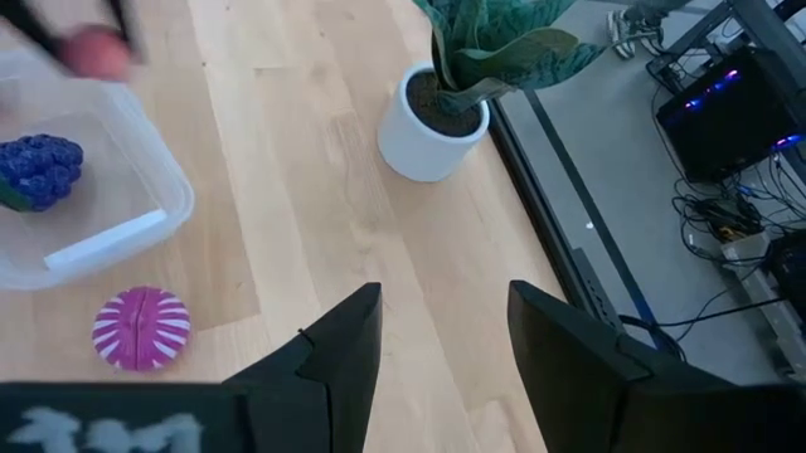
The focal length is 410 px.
Q1. To keep a tool well away from the green potted plant, on which side of the striped purple fruit located at (141, 329) should it wait, right or left in the image?
A1. left

Q2. Reading the scene right to left like a line of text, which comes first, the striped purple fruit located at (141, 329) or the green potted plant?
A2. the green potted plant

Q3. Tearing strips off a print of this image starting at its top, which of the green potted plant or the striped purple fruit located at (141, 329) is torn away first?
A3. the green potted plant

